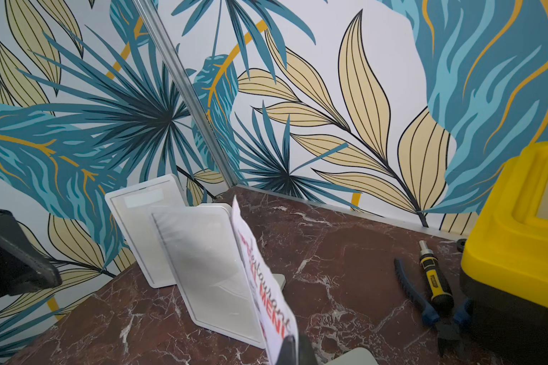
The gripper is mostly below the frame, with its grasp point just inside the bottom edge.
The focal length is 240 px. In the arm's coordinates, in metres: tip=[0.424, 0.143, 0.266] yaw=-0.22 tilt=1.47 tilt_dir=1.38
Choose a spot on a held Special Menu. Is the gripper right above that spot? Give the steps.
Held Special Menu: pixel (265, 296)
Going straight down, the gripper lands at: (296, 347)
Offset right in the image ~ -0.011 m
Offset up in the image ~ 0.018 m
Image right, in the arm's axes = (cos(yaw), sin(yaw)) = (cos(-0.22), sin(-0.22)) = (0.976, -0.218)
Image up, in the arm's axes = (-sin(yaw), cos(yaw)) = (0.218, 0.976)
Move = offset right * image right + offset up * image up = -0.011 * (0.976, -0.218) + 0.018 * (0.218, 0.976) = (-0.007, 0.020) m
Goal = tip + move = (0.424, 0.143) + (-0.007, 0.020) = (0.417, 0.163) m
Length of the move = sqrt((-0.007)**2 + 0.020**2) = 0.021 m
Lined up (within 0.02 m)? 0.021 >= 0.02, so no
